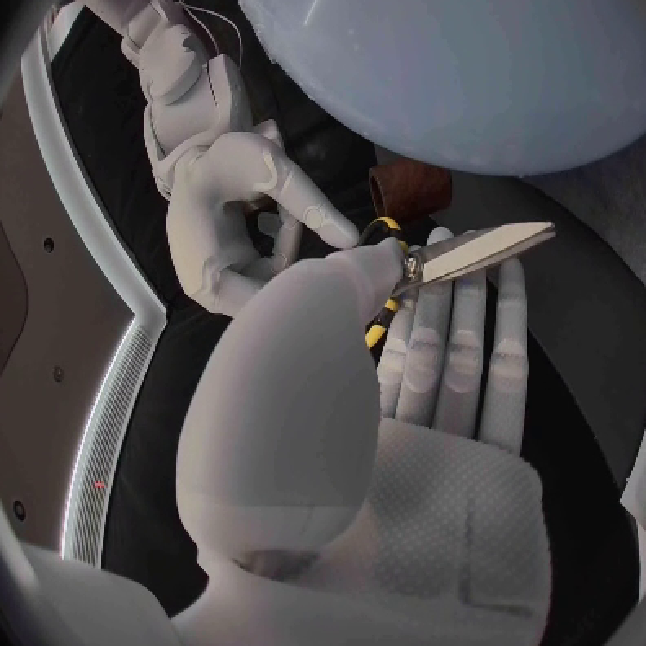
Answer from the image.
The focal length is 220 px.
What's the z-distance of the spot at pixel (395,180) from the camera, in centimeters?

approximately 26.6 centimeters

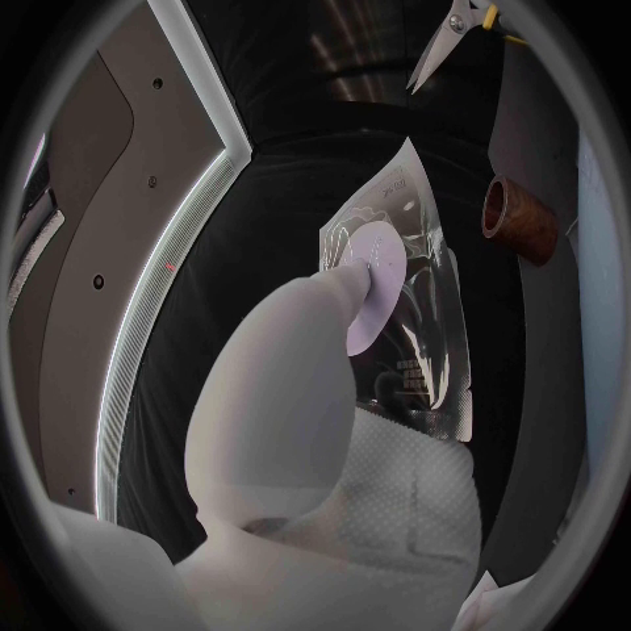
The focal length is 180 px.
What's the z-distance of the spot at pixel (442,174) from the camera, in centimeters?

approximately 65.7 centimeters

